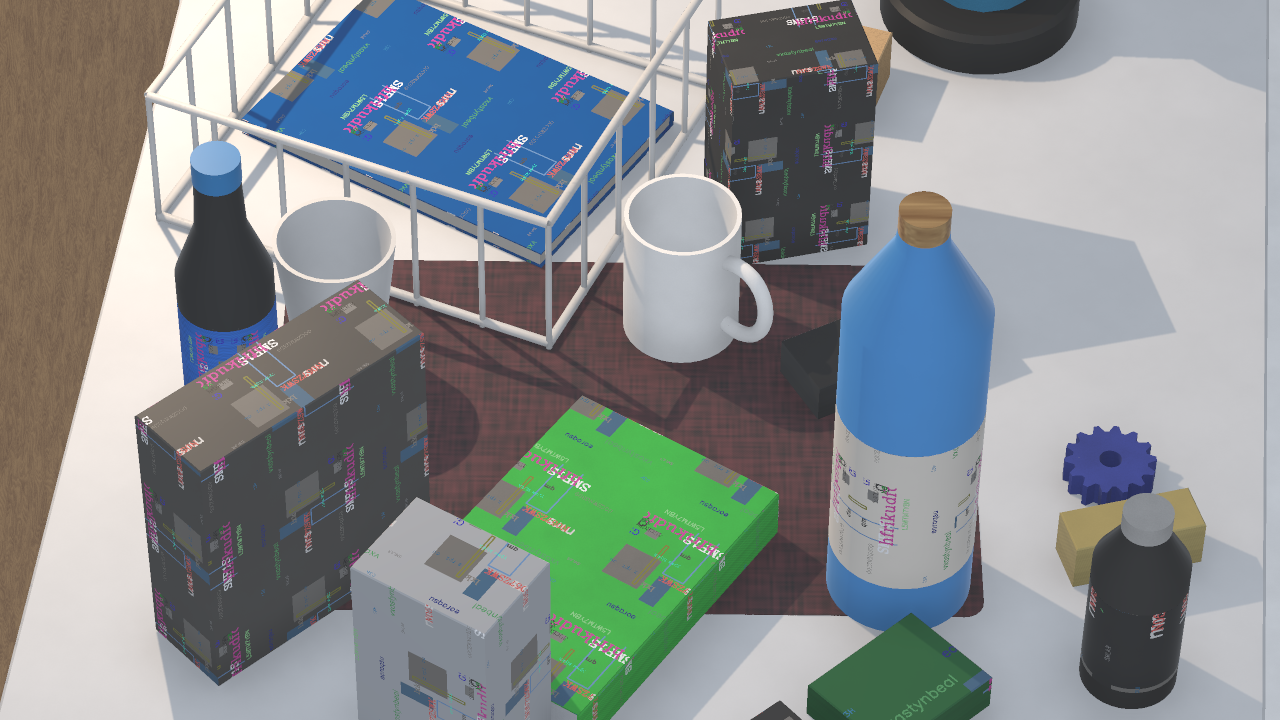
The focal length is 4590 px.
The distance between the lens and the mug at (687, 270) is 2.86 meters.
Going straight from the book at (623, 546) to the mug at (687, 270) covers 0.20 meters.
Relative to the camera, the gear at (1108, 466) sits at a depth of 2.86 meters.
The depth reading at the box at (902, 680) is 2.70 meters.
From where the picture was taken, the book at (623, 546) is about 2.76 meters away.
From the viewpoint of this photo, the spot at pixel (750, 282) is 2.86 meters away.
